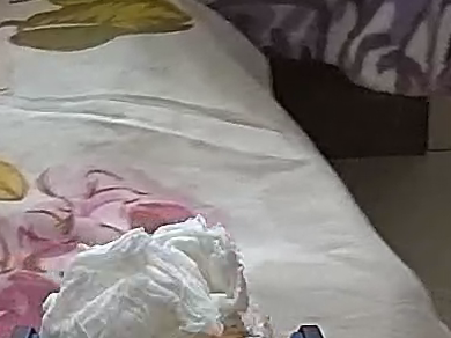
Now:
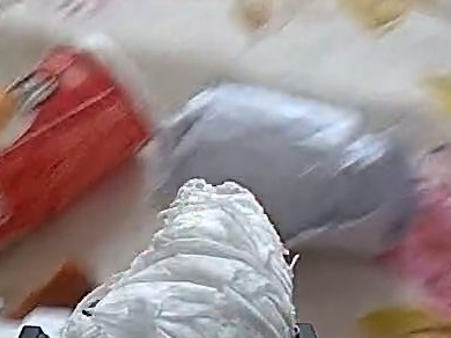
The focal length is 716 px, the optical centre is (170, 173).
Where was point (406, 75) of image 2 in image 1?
out of view
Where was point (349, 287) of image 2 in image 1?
out of view
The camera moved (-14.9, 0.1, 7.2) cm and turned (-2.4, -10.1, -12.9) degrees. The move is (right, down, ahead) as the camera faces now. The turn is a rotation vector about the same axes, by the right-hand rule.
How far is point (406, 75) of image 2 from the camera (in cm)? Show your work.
In image 1: out of view, so can't triangulate
Depth ≈ 29.3 cm
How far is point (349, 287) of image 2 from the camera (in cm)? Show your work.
In image 1: out of view, so can't triangulate
Depth ≈ 23.9 cm
